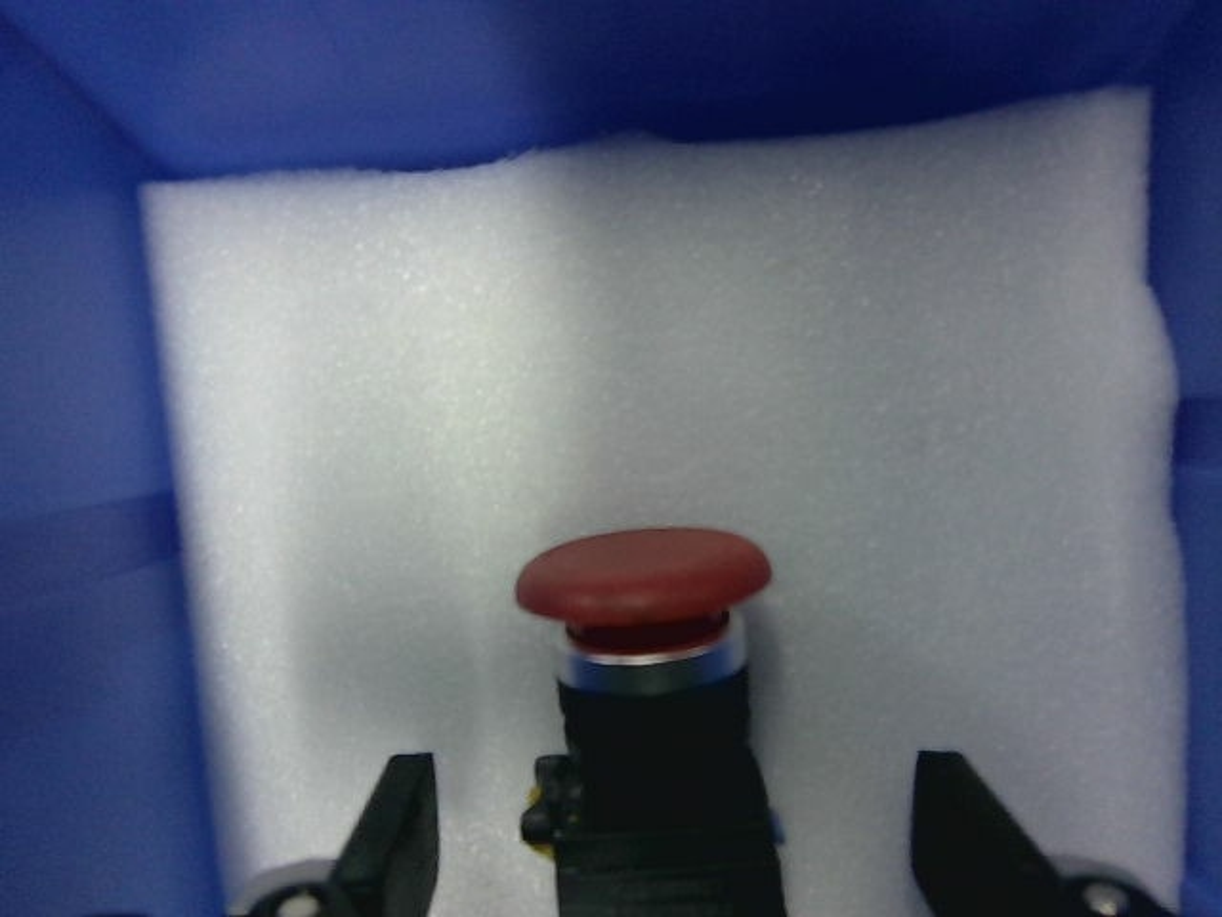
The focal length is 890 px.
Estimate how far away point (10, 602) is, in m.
0.118
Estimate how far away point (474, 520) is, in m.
0.155
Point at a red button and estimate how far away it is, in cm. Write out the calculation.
Pixel: (646, 577)
Edges: (520, 605), (768, 563)
Span in pixels = √((768 − 520)² + (605 − 563)²) = 252 px
True span ≈ 3.7 cm
Depth = focal length × true span / span in pixels = 890 × 3.7 / 252 = 13.1 cm
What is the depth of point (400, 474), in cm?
15.5
